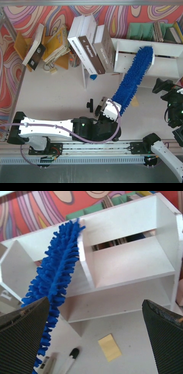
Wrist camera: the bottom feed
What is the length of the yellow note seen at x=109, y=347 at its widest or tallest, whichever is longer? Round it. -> The longest side of the yellow note seen at x=109, y=347 is approximately 8 centimetres.
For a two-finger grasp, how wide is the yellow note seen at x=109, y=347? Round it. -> The true width of the yellow note seen at x=109, y=347 is 5 centimetres.
